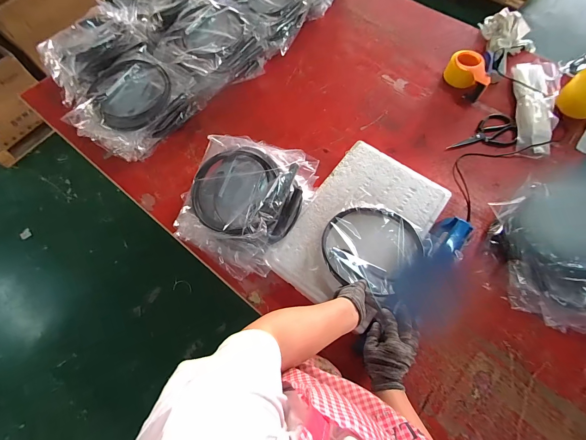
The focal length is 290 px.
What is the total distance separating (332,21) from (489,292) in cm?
100.7

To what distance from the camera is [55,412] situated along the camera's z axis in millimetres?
1190

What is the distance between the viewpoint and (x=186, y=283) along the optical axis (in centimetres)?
142.0

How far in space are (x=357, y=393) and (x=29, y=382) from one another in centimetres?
151.0

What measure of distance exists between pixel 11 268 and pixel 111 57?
4.096ft

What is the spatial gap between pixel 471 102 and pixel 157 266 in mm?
1443

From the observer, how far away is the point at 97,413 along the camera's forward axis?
1227 millimetres

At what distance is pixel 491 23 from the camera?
40.36 inches

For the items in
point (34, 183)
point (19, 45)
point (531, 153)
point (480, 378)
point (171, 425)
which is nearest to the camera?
point (171, 425)

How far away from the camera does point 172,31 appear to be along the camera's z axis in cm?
91.3

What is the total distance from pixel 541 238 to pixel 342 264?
0.474 metres

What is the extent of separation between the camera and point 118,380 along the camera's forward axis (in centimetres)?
128.4

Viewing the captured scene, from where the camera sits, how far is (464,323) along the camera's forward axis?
655 mm

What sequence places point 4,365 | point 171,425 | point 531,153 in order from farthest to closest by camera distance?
point 4,365 > point 531,153 > point 171,425

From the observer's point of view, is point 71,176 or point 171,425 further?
point 71,176

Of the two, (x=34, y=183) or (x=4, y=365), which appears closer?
(x=4, y=365)

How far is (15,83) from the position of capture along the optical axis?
141.0 cm

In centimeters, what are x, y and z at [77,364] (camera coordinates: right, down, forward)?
(-93.3, 62.8, 127.8)

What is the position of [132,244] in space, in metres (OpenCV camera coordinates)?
(-0.801, 0.123, 1.470)

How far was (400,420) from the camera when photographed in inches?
13.56

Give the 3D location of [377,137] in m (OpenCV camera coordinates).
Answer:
(0.253, -0.248, 0.885)

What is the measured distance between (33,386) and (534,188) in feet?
6.220

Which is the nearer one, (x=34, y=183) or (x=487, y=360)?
(x=487, y=360)
